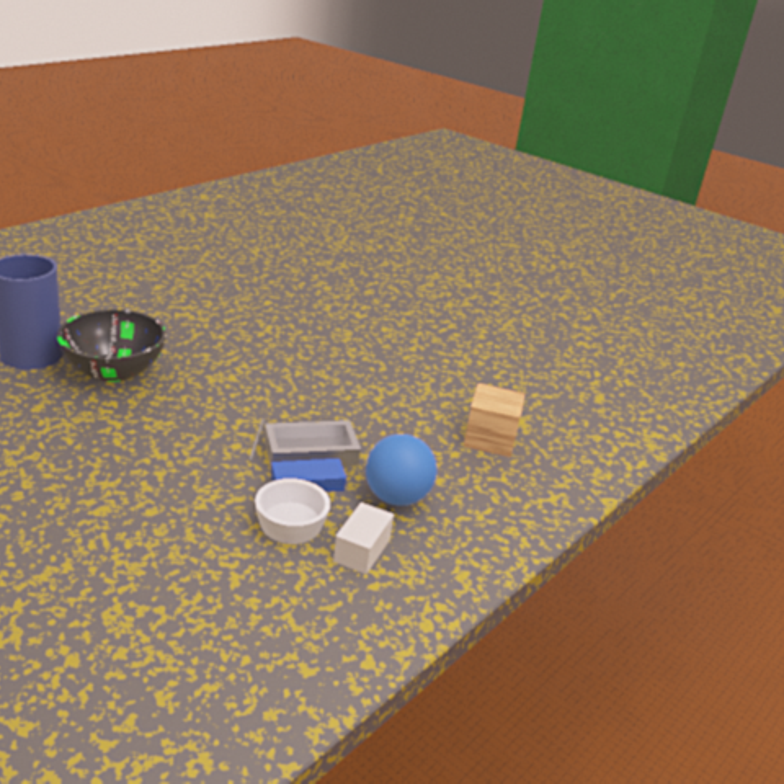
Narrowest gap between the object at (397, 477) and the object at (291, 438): 3 cm
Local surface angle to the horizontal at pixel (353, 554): 90°
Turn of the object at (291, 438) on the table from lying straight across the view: 15°
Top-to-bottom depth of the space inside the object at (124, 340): 4 cm
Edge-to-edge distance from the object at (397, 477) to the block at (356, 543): 3 cm
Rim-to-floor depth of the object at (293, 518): 2 cm
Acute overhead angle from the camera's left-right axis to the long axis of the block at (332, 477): 16°
